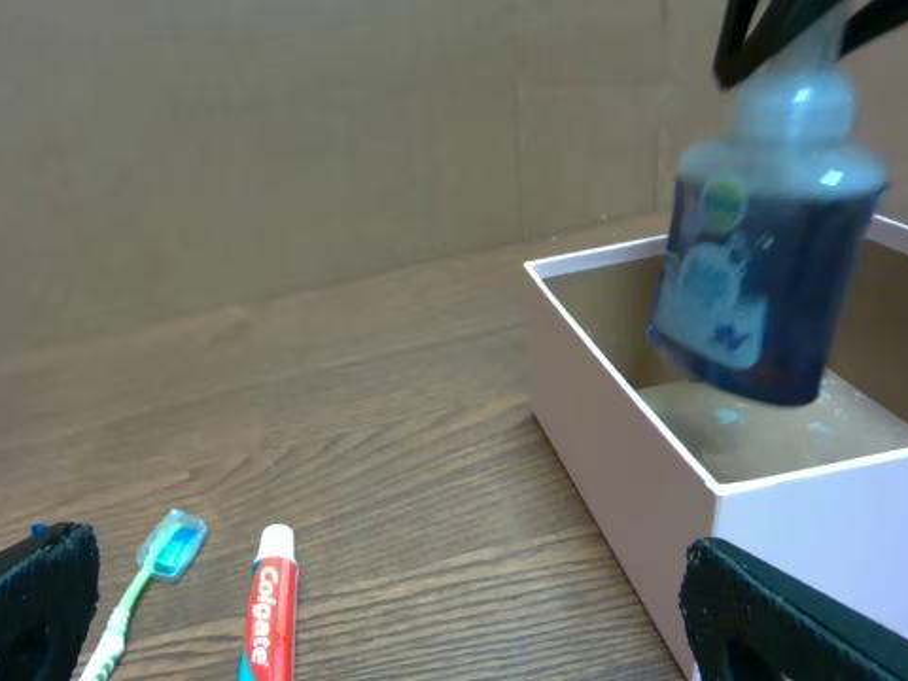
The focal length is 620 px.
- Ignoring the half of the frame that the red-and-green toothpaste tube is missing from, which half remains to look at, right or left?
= left
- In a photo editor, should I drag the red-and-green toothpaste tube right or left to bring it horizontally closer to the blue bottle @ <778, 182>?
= right
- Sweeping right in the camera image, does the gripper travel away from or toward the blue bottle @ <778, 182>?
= toward
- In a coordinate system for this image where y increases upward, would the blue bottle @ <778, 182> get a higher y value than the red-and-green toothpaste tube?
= yes
